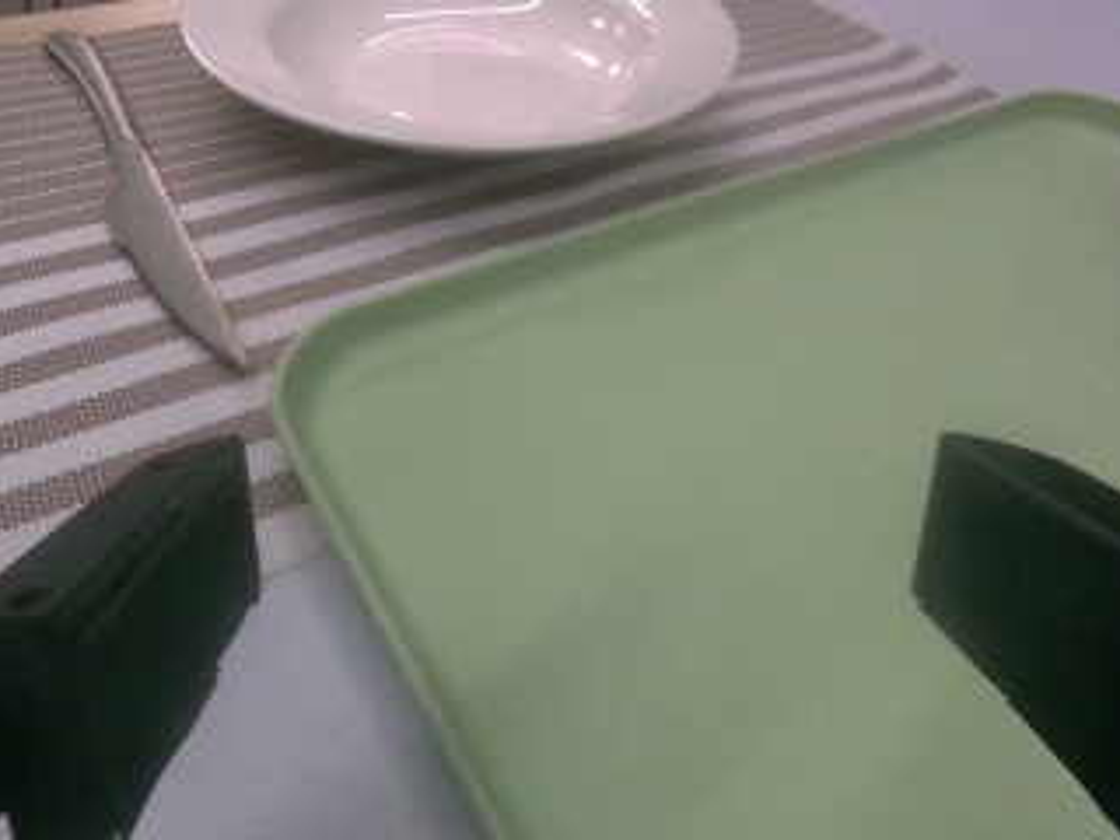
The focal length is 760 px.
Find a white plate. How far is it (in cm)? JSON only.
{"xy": [498, 78], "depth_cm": 32.0}
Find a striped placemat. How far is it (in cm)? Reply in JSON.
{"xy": [33, 376], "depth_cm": 19.9}
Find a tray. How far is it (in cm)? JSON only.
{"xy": [610, 428], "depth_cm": 19.9}
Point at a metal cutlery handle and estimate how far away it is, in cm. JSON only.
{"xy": [64, 43], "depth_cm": 31.6}
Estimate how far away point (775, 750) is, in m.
0.149
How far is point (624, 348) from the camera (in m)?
0.219
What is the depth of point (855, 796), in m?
0.145
